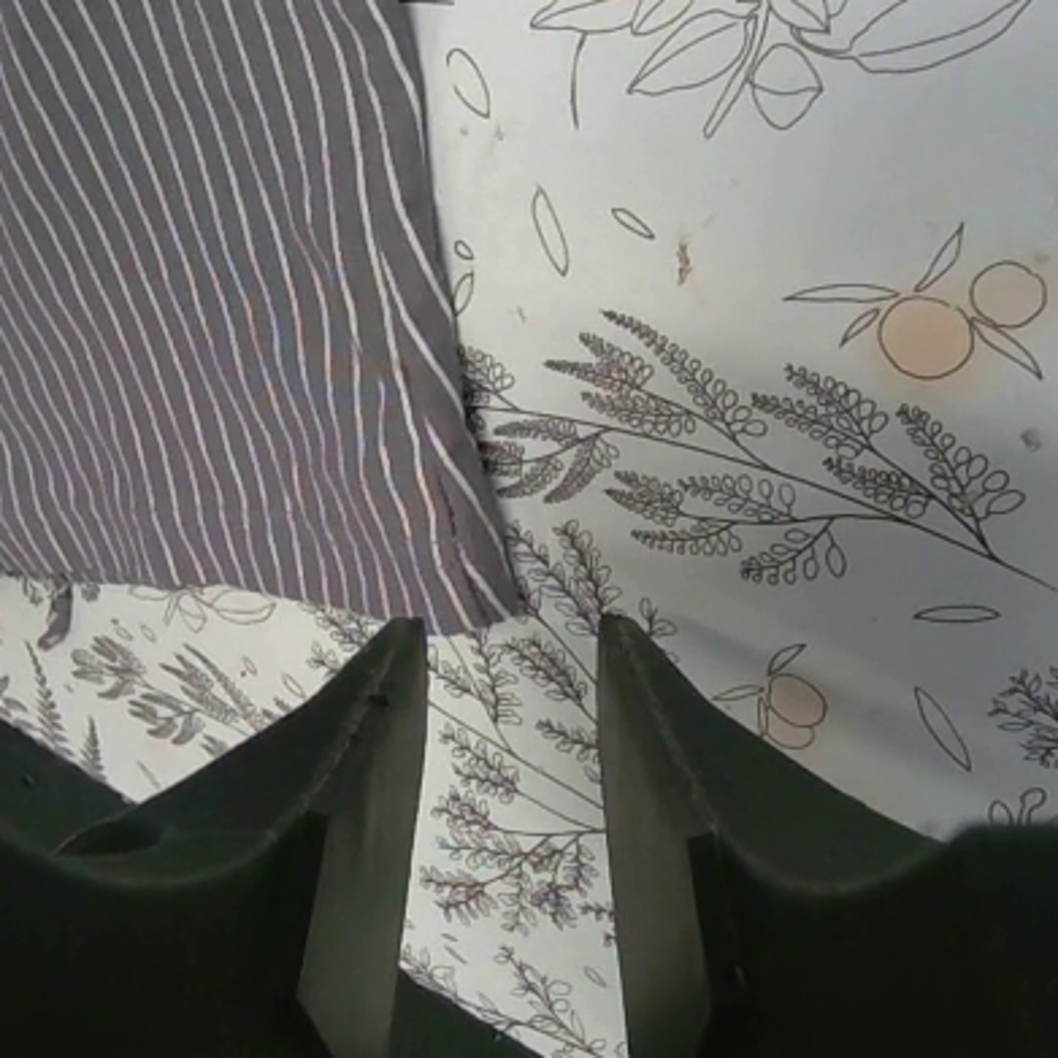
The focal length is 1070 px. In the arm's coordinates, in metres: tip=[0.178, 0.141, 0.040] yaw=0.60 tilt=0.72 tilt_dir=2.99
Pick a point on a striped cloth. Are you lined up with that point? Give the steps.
Striped cloth: pixel (41, 179)
Spot straight below the gripper: (613, 557)
Gap right in the picture ≈ -0.131 m
Gap up in the picture ≈ 0.052 m
Picture right, in the arm's axes = (cos(yaw), sin(yaw)) = (cos(0.60), sin(0.60)) = (0.825, 0.565)
Picture up, in the arm's axes = (-sin(yaw), cos(yaw)) = (-0.565, 0.825)
Move = gap right * picture right + gap up * picture up = -0.131 * (0.825, 0.565) + 0.052 * (-0.565, 0.825) = (-0.137, -0.031) m
Goal = tip + move = (0.178, 0.141) + (-0.137, -0.031) = (0.041, 0.110) m
Distance to move = sqrt((-0.137)^2 + (-0.031)^2) = 0.140 m
Lined up (within 0.02 m)? 0.140 >= 0.02, so no
